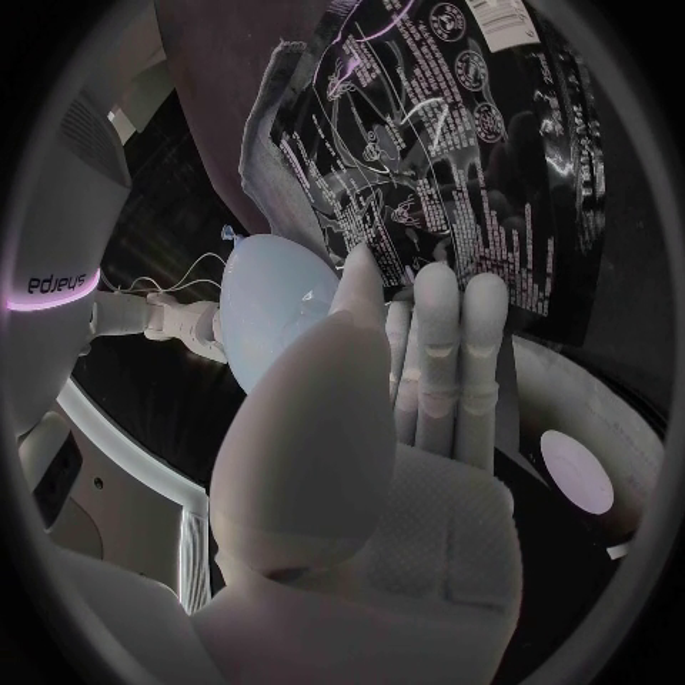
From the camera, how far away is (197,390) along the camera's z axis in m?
1.106

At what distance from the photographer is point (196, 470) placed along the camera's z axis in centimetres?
115.9

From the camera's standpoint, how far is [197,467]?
1164 mm

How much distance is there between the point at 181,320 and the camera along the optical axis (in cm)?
40.0

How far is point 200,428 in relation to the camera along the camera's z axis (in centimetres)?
115.1

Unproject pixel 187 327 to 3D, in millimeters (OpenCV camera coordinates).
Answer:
(-395, -31, 393)

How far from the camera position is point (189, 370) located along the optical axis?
1049 millimetres

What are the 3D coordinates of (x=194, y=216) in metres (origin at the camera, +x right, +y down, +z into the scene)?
(-0.857, -0.579, 0.822)

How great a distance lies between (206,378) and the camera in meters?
1.128

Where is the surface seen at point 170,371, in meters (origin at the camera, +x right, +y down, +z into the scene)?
(-1.160, 0.153, 0.977)

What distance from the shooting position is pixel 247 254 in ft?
0.628

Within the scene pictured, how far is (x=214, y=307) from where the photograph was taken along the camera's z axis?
1.330 ft
